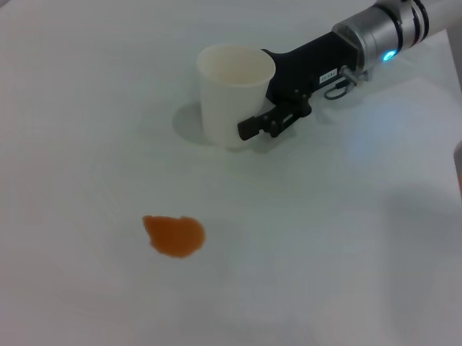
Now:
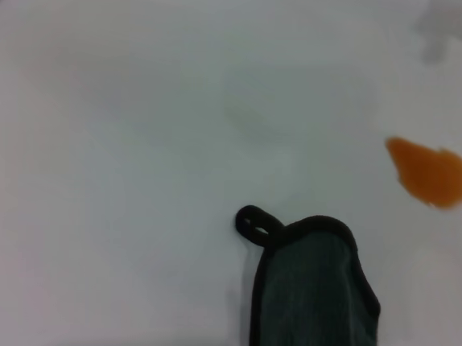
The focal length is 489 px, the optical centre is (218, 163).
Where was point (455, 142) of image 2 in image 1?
[190, 211]
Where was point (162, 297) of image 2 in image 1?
out of view
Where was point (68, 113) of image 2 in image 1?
out of view
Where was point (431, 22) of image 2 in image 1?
[173, 133]
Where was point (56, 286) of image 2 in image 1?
out of view
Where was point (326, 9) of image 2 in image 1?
[96, 133]
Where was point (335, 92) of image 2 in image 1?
[103, 190]
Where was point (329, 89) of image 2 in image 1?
[98, 189]
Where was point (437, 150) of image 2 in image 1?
[178, 218]
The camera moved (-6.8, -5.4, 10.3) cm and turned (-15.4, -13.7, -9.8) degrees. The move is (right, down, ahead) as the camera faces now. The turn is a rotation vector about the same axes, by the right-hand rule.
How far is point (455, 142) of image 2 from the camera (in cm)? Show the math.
Same point in image 1: (190, 211)
Lens distortion: small
With the camera's turn undone = (190, 211) rotated by (15.4, 13.7, 9.8) degrees = (312, 83)
Shift in x = 312 − 455 = -143 px
Pixels from centre = 312 − 218 = 94 px
Depth = (focal length × move right − pixels from centre × move ahead) ÷ shift = (489 × (-6.8) − 94 × 10.3) ÷ (-143) = (-3325.2 − 968.2) ÷ (-143) = -4293.4 ÷ (-143) = 30.0 cm
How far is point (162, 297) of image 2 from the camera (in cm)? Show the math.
Same point in image 1: out of view, so can't triangulate
Depth ≈ 25.6 cm
